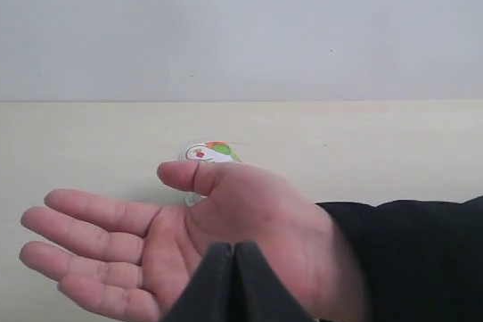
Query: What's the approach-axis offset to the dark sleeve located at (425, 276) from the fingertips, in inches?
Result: 2.8 inches
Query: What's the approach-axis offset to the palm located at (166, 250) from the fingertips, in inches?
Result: 3.8 inches
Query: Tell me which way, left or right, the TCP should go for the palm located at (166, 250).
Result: Left
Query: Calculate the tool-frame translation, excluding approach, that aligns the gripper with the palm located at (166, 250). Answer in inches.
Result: Left by 1.3 inches / down by 2.1 inches
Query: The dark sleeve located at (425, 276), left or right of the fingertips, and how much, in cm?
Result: Right by 9.1 centimetres
